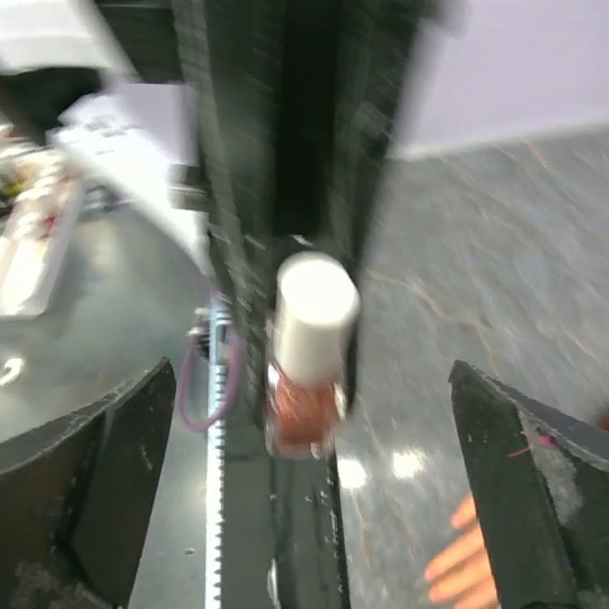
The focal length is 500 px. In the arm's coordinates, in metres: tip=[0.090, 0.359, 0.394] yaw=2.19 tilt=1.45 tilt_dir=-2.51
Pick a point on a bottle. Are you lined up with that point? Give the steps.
Bottle: pixel (303, 412)
Spot straight below the gripper: (313, 374)
Gap right in the image ≈ -0.001 m
Gap up in the image ≈ -0.017 m
Image right, in the arm's axes = (cos(yaw), sin(yaw)) = (cos(2.19), sin(2.19)) = (-0.580, 0.814)
Image up, in the arm's axes = (-sin(yaw), cos(yaw)) = (-0.814, -0.580)
Move = gap right × image right + gap up × image up = -0.001 × (-0.580, 0.814) + (-0.017) × (-0.814, -0.580) = (0.014, 0.009) m
Target = tip + move = (0.090, 0.359) + (0.014, 0.009) = (0.104, 0.368) m
Length of the move = √(0.014² + 0.009²) = 0.017 m
Lined up (within 0.02 m)? 0.017 < 0.02, so yes
